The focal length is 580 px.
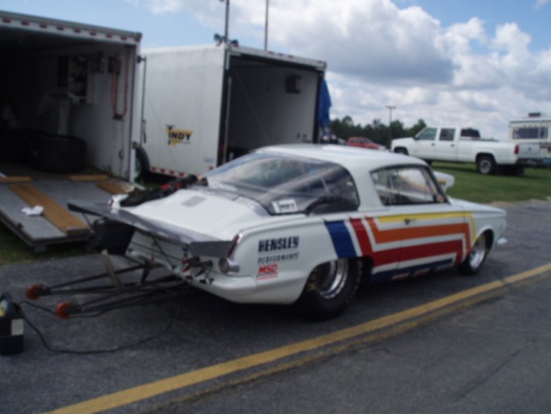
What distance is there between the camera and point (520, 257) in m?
8.65

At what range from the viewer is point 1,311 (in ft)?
13.0

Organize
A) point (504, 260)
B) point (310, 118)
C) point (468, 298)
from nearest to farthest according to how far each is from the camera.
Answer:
point (468, 298) < point (504, 260) < point (310, 118)

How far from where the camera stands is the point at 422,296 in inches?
245

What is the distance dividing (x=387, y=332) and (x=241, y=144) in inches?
362

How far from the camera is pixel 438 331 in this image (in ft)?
17.1

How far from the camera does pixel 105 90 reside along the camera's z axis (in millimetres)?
9903

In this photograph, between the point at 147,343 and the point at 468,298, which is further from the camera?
the point at 468,298

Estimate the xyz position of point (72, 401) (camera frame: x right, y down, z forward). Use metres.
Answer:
(-1.19, 1.14, 3.44)

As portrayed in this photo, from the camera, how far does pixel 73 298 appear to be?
206 inches

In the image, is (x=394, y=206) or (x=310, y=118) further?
(x=310, y=118)

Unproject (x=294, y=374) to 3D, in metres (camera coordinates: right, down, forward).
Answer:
(0.14, 1.17, 4.07)

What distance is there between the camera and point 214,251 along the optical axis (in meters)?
4.09

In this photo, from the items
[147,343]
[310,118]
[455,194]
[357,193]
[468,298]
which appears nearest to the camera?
[147,343]

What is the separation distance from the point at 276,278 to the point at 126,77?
230 inches

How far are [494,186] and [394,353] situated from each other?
16.0m

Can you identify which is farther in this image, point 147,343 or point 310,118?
point 310,118

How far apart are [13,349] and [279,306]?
2.30 metres

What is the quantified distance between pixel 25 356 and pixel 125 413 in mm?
1083

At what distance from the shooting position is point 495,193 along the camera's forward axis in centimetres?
1728

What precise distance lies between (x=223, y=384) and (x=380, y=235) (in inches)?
87.1

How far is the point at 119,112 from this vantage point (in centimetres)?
946

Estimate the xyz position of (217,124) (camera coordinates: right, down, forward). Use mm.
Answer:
(-1063, -1510, 10678)
